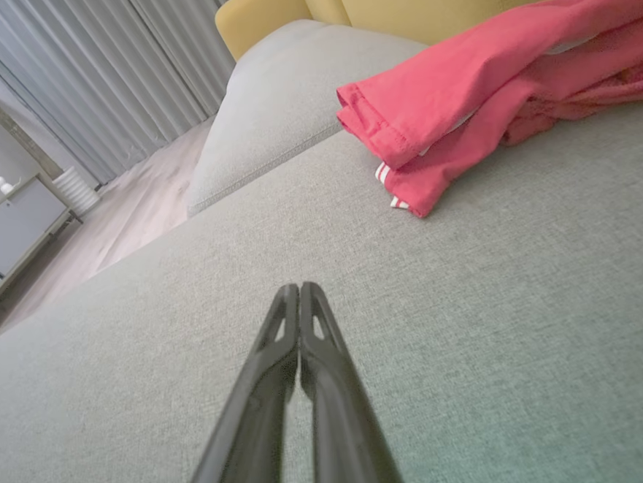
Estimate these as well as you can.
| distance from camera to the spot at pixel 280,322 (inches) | 3.5 |
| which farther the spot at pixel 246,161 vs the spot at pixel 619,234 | spot at pixel 246,161 |
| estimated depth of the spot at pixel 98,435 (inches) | 8.7 |
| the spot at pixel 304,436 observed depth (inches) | 6.3 |
